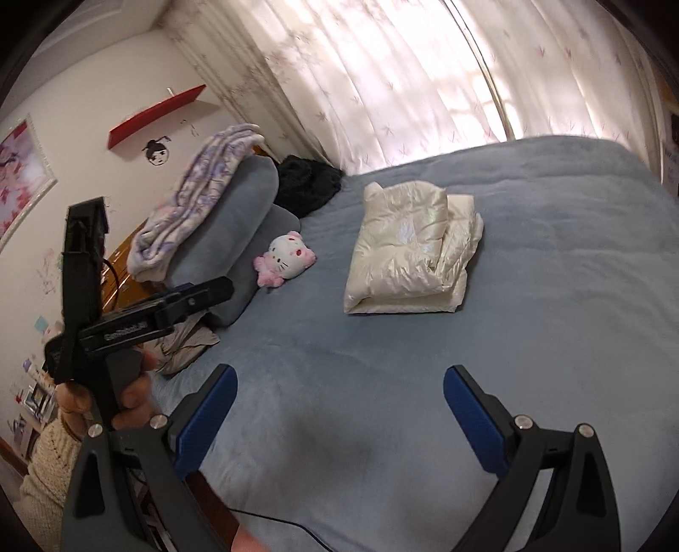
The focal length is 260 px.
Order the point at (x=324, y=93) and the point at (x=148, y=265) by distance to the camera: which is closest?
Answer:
the point at (x=148, y=265)
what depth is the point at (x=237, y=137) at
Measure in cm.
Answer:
77.4 cm
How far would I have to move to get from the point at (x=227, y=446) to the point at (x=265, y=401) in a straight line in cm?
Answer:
15.4 cm
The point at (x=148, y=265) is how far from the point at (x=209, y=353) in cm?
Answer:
37.7 cm
